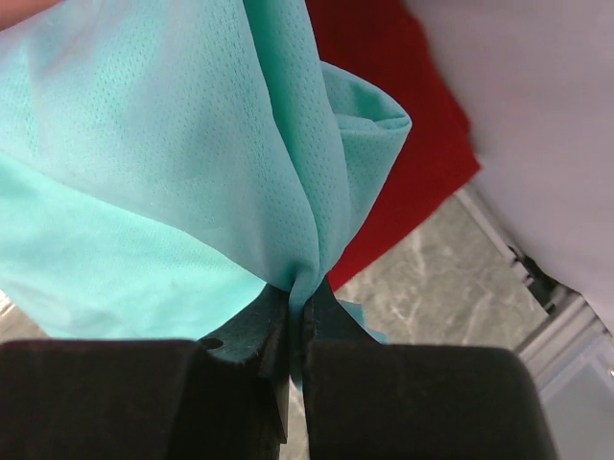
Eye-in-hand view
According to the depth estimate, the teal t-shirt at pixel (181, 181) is 126 mm from the camera.
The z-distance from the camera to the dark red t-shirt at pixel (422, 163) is 275 mm.
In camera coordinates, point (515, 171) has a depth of 285 mm.
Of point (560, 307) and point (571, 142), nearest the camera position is point (571, 142).
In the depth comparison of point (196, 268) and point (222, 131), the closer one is point (222, 131).
